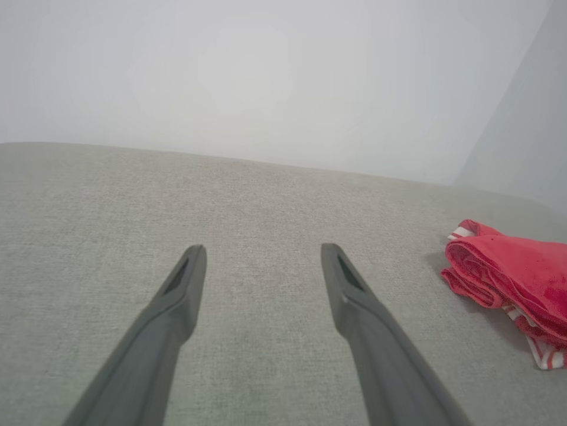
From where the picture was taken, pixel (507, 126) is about 0.724 meters away.
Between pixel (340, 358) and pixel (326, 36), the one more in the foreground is pixel (340, 358).
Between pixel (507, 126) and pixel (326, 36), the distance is 0.518 meters.
